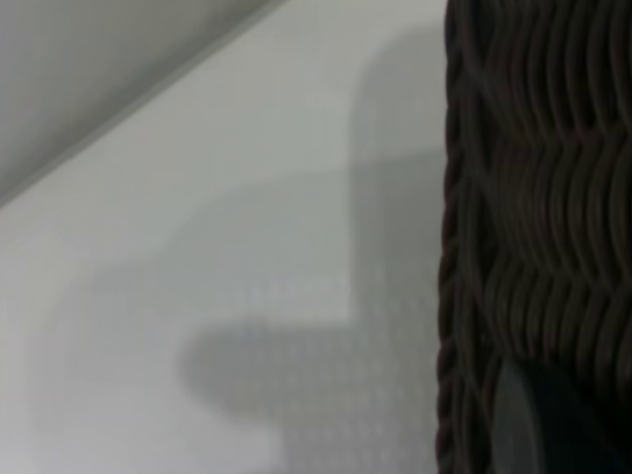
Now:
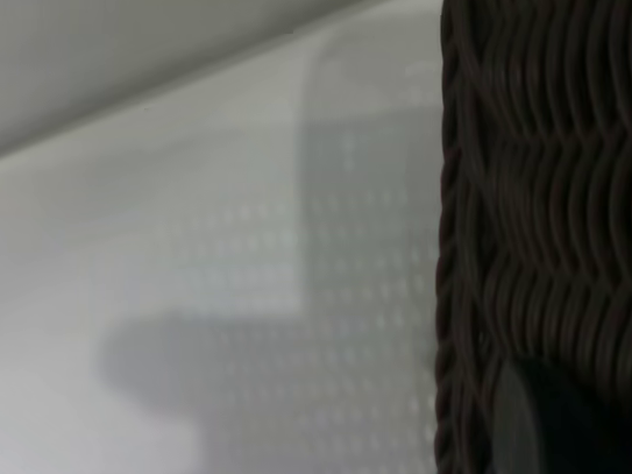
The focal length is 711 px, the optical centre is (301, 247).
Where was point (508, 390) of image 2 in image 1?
on the gripper
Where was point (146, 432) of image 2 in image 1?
out of view
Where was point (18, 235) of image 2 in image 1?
out of view
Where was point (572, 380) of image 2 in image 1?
on the gripper
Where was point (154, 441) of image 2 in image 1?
out of view
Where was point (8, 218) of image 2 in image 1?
out of view
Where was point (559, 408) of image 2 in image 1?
on the gripper
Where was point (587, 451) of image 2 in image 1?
on the gripper
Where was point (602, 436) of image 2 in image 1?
on the gripper
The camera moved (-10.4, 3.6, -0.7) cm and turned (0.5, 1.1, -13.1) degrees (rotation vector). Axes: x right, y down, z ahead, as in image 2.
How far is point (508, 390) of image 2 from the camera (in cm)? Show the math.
In image 1: it moves with the camera, so can't triangulate
Depth ≈ 12.0 cm
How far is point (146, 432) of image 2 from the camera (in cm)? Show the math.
In image 1: out of view, so can't triangulate
Depth ≈ 25.1 cm
